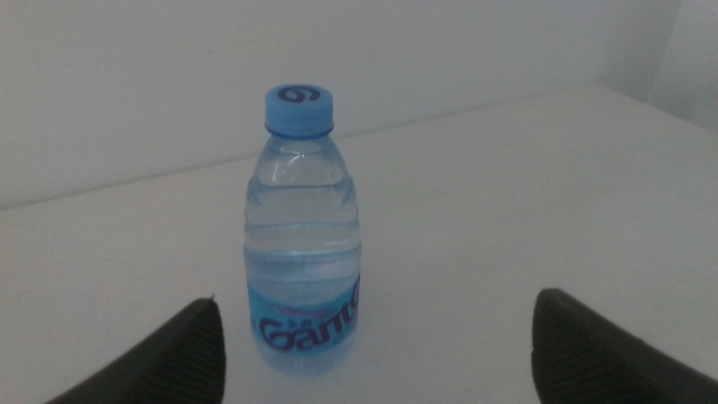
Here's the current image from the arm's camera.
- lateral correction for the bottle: left
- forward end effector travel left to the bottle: 132 millimeters
